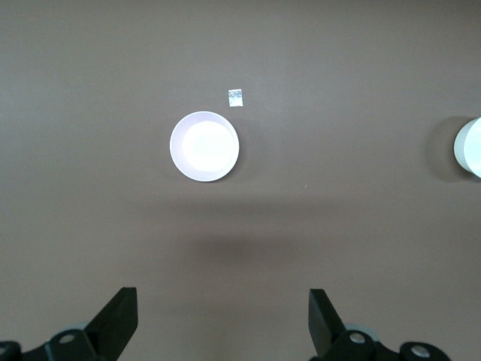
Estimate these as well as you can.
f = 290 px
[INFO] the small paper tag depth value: 0.53 m
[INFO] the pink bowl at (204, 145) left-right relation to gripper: Left
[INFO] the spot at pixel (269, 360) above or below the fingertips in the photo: Below
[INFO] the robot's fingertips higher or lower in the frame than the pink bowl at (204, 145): Lower
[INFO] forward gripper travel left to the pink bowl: 0.39 m
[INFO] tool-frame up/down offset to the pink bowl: 0.10 m up
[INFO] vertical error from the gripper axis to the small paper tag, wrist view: 0.19 m up
